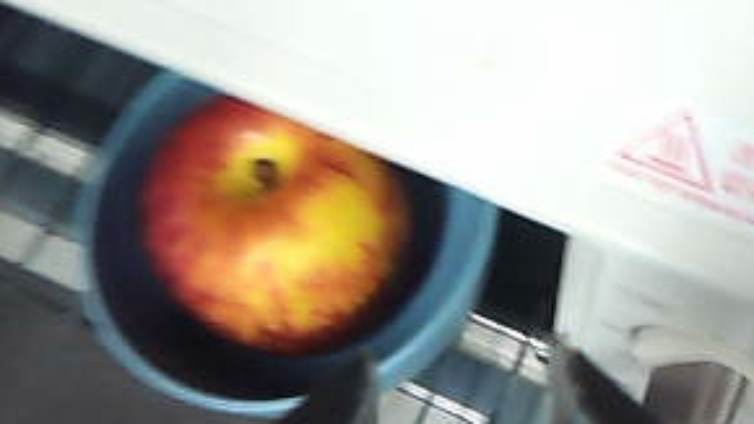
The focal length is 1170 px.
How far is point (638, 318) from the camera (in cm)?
26.7
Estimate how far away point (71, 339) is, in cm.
43.9
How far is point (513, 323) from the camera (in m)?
0.365
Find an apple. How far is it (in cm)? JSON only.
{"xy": [274, 222], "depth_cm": 31.3}
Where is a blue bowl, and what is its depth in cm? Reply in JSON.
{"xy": [139, 321], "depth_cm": 31.8}
